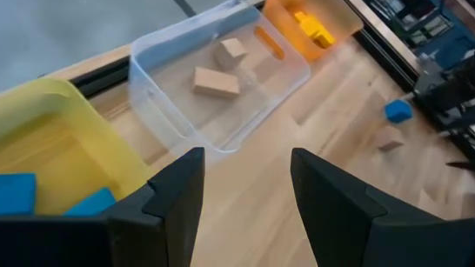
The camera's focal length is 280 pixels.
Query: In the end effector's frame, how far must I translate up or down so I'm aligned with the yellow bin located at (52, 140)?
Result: 5.7 centimeters down.
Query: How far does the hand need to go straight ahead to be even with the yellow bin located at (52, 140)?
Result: ~13.9 centimeters.
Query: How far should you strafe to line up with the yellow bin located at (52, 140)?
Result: 17.3 centimeters left.
